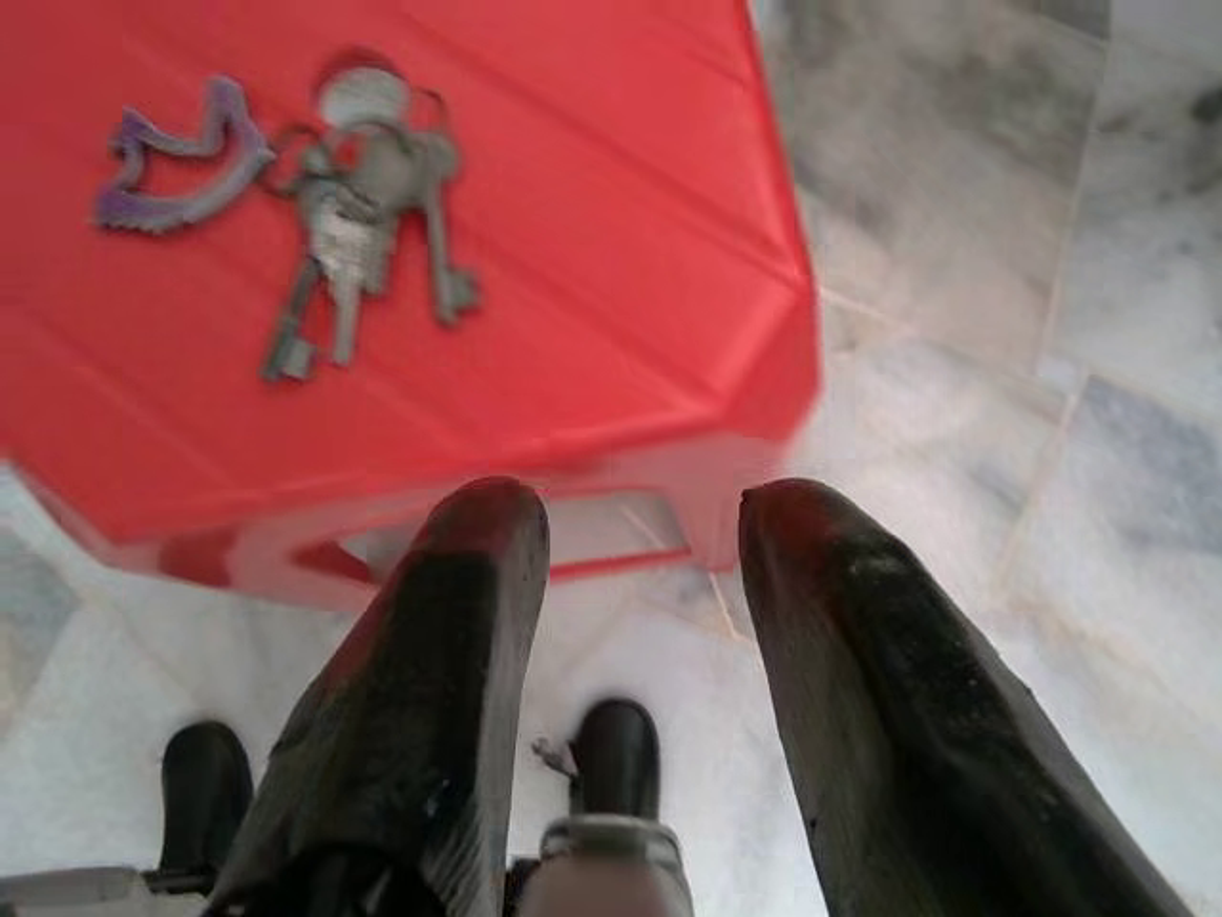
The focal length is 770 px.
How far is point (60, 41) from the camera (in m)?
0.259
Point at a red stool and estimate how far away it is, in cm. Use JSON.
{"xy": [634, 354], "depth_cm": 22.7}
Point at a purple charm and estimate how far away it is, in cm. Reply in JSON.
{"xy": [121, 209], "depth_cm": 24.1}
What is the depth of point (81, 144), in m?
0.251
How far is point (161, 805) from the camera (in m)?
0.635
